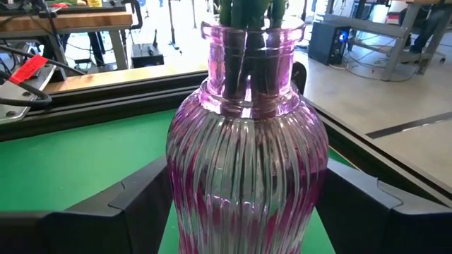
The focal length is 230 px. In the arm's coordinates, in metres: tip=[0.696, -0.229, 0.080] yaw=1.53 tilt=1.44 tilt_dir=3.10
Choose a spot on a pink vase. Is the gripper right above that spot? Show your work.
Pink vase: pixel (247, 144)
Spot straight below the gripper: (241, 247)
Offset right in the image ≈ -0.004 m
Offset up in the image ≈ -0.028 m (measured parallel to the ground, though from here the point appears above the landing spot)
Image right, in the arm's axes = (cos(yaw), sin(yaw)) = (cos(1.53), sin(1.53)) = (0.041, 0.999)
Image up, in the arm's axes = (-sin(yaw), cos(yaw)) = (-0.999, 0.041)
Move = offset right × image right + offset up × image up = -0.004 × (0.041, 0.999) + (-0.028) × (-0.999, 0.041) = (0.028, -0.005) m
Goal = tip + move = (0.696, -0.229) + (0.028, -0.005) = (0.724, -0.234) m
Distance to move = √(0.028² + (-0.005)²) = 0.028 m
Lined up (within 0.02 m)? 0.028 ≥ 0.02, so no
